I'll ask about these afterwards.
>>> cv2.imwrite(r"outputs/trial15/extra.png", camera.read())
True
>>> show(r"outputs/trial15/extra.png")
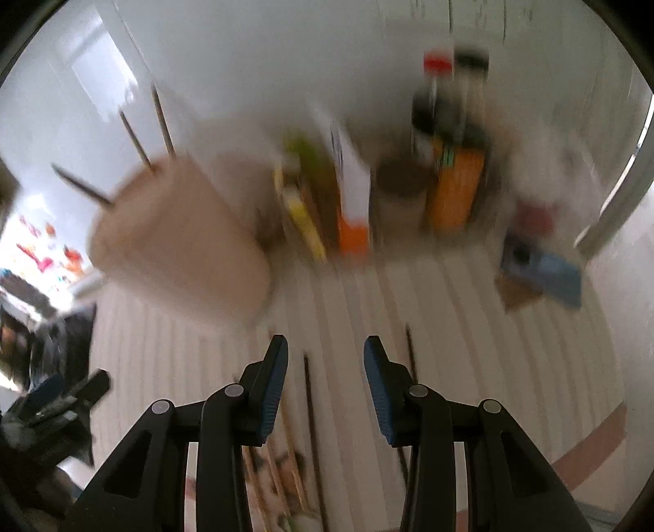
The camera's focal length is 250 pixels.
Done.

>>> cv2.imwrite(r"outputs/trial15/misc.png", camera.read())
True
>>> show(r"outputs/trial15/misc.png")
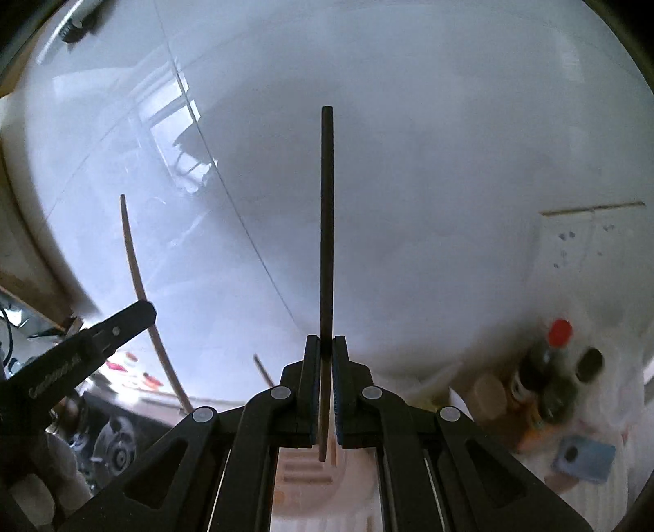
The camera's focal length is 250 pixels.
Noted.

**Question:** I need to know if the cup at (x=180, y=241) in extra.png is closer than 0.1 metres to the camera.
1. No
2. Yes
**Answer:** 1. No

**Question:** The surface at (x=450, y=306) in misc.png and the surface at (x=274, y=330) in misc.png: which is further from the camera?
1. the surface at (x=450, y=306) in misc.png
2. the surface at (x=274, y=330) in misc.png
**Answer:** 2. the surface at (x=274, y=330) in misc.png

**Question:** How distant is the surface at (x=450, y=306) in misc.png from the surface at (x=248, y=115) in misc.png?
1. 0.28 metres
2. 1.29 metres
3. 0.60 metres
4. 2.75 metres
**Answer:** 1. 0.28 metres

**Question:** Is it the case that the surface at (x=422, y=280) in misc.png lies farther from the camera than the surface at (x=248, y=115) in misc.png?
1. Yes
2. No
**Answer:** 1. Yes

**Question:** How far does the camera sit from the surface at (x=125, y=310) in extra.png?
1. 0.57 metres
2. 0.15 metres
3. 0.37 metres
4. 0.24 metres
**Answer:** 3. 0.37 metres

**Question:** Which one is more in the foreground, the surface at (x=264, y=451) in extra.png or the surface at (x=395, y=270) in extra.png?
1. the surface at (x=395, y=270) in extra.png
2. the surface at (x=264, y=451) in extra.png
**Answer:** 2. the surface at (x=264, y=451) in extra.png

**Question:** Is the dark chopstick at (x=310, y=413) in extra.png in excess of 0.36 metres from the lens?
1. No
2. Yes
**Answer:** 1. No

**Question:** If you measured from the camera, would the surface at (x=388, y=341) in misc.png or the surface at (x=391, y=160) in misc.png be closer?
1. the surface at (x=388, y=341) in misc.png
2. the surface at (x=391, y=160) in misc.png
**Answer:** 2. the surface at (x=391, y=160) in misc.png

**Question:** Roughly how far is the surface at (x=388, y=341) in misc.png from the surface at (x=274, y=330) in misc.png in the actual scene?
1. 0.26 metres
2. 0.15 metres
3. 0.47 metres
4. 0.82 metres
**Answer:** 2. 0.15 metres

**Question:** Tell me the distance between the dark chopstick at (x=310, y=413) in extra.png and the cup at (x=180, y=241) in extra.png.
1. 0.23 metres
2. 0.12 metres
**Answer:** 1. 0.23 metres

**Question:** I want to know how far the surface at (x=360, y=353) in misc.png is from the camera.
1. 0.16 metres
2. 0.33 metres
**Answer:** 2. 0.33 metres

